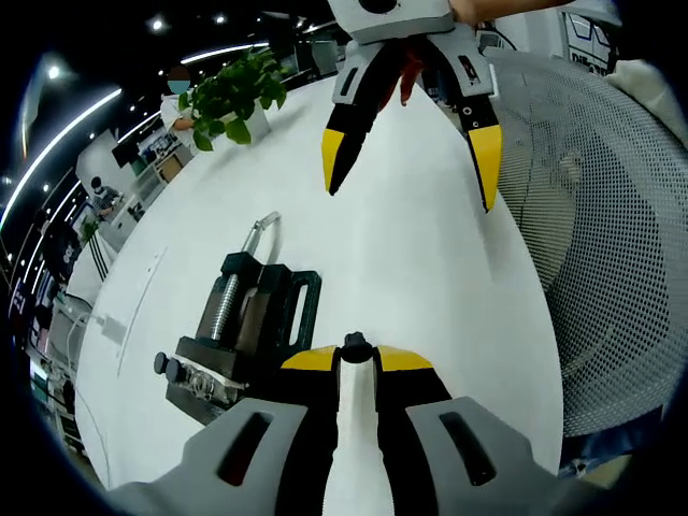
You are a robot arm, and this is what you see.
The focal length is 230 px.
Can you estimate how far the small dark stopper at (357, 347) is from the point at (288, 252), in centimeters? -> 14.1cm
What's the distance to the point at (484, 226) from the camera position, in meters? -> 0.183m
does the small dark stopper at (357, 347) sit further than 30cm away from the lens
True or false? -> False
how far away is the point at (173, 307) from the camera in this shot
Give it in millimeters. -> 237mm
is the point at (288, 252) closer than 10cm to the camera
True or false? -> False
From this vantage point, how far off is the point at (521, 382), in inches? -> 3.8in
